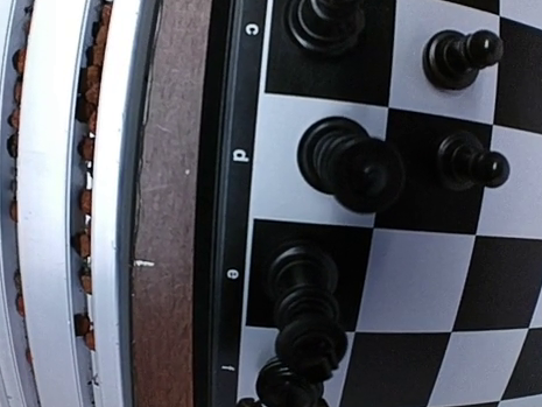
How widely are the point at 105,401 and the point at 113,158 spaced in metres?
0.095

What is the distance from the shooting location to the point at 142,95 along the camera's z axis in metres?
0.113

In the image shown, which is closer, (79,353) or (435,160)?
(435,160)

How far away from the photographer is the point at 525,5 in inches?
3.49

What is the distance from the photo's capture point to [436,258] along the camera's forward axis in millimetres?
104

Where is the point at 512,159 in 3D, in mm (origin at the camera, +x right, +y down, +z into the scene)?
(69, -13, 98)

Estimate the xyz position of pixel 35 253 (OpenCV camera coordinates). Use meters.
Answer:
(-0.082, 0.017, 0.120)

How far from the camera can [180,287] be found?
0.124 metres

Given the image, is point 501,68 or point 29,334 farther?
point 29,334

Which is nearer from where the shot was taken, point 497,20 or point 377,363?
point 497,20

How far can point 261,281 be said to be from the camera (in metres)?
0.104

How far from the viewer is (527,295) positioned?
0.352 ft

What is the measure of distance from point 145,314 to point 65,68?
3.33 inches

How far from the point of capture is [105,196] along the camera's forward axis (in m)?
0.116

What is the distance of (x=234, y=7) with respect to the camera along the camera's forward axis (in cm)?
9.1

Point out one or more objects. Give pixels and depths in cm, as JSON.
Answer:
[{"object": "board", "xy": [445, 264], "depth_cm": 10.4}, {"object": "rail", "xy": [61, 217], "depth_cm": 11.8}]

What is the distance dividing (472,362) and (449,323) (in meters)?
0.020
